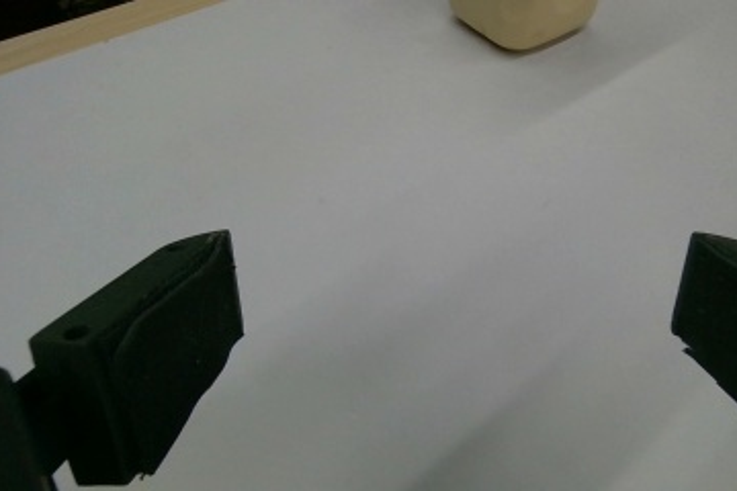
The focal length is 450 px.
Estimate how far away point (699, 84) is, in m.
0.272
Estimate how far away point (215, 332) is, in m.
0.083
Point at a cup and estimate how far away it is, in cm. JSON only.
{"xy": [525, 23], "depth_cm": 26.9}
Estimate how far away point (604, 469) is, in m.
0.151
